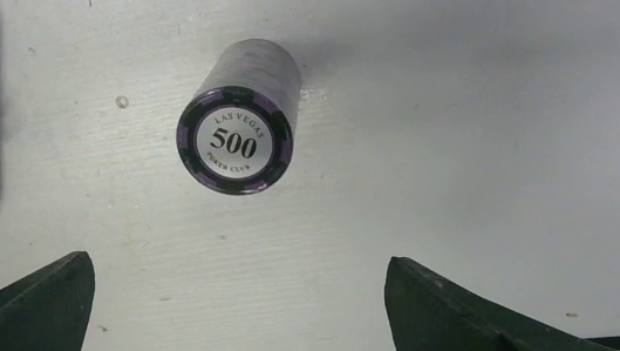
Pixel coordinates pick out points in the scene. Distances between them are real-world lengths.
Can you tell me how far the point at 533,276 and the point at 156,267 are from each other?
0.203 meters

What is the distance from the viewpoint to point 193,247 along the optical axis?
271mm

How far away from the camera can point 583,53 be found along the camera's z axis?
0.745 ft

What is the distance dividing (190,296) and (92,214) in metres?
0.073

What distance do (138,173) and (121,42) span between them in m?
0.065

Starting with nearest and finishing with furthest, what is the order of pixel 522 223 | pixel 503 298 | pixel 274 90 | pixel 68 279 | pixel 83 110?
pixel 68 279, pixel 274 90, pixel 83 110, pixel 522 223, pixel 503 298

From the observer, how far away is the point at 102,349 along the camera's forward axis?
30.7 centimetres

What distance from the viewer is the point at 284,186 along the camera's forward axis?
25.5 cm

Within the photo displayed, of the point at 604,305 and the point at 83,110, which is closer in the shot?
the point at 83,110

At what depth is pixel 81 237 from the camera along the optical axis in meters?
0.269

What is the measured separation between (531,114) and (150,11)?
173 mm

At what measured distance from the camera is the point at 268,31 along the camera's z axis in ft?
0.726

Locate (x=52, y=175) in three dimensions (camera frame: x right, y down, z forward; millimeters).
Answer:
(-134, 0, 251)

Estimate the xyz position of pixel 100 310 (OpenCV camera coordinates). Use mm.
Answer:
(-127, 82, 293)

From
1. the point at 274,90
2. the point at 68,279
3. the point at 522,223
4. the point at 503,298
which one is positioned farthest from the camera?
the point at 503,298

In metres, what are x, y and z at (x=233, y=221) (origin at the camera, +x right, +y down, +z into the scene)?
(-0.040, 0.024, 0.264)

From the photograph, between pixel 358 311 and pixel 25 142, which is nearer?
pixel 25 142

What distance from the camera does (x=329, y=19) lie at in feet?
0.720

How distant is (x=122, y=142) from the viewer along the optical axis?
0.800ft

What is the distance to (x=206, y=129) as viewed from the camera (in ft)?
0.556

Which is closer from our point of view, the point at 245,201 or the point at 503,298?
the point at 245,201

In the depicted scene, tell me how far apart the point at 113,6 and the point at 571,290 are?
10.58 inches

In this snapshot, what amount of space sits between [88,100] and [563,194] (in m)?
0.231
